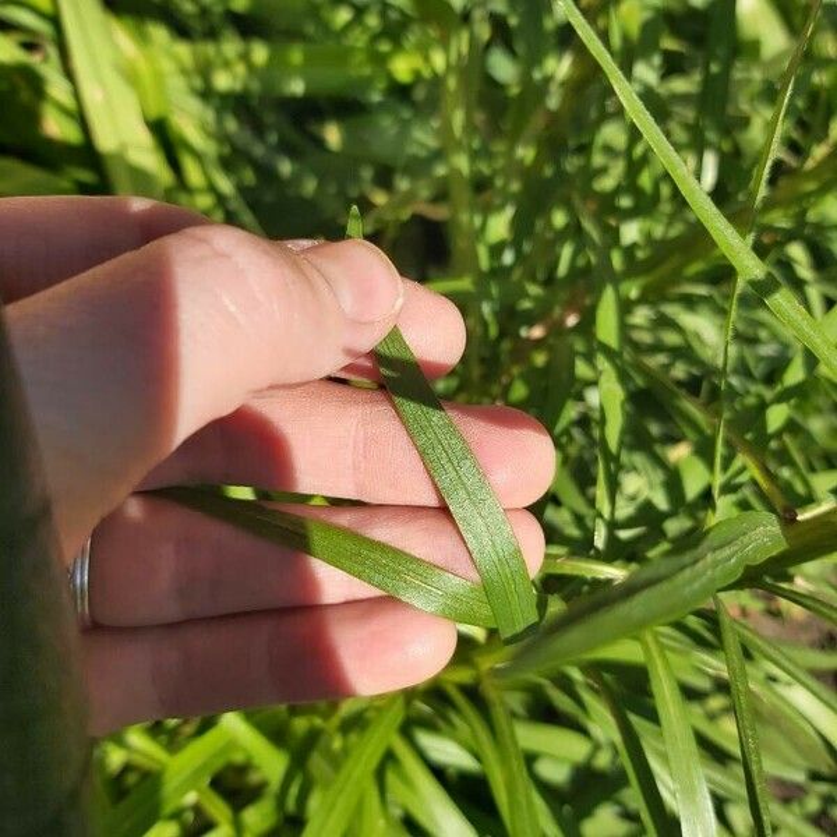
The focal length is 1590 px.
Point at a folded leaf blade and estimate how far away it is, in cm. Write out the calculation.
Position in the image: (350, 555)
Opposite edges: (163, 488), (490, 611)
Size in the image = √((490 − 163)² + (611 − 488)²) = 349 px
True size ≈ 5.9 cm
Depth = focal length × true size ÷ size in the image = 1590 × 5.9 ÷ 349 = 26.9 cm
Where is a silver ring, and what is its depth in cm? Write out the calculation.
Position in the image: (81, 583)
Opposite edges: (83, 627), (84, 541)
Size in the image = √((84 − 83)² + (627 − 541)²) = 86 px
True size ≈ 1.6 cm
Depth = focal length × true size ÷ size in the image = 1590 × 1.6 ÷ 86 = 29.6 cm
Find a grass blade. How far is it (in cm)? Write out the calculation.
Position in the image: (459, 479)
Opposite edges: (350, 211), (526, 625)
Size in the image = √((526 − 350)² + (625 − 211)²) = 450 px
True size ≈ 7.9 cm
Depth = focal length × true size ÷ size in the image = 1590 × 7.9 ÷ 450 = 27.9 cm
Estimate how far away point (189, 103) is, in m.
0.37
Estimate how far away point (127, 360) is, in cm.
24.8
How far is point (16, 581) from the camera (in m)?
0.20
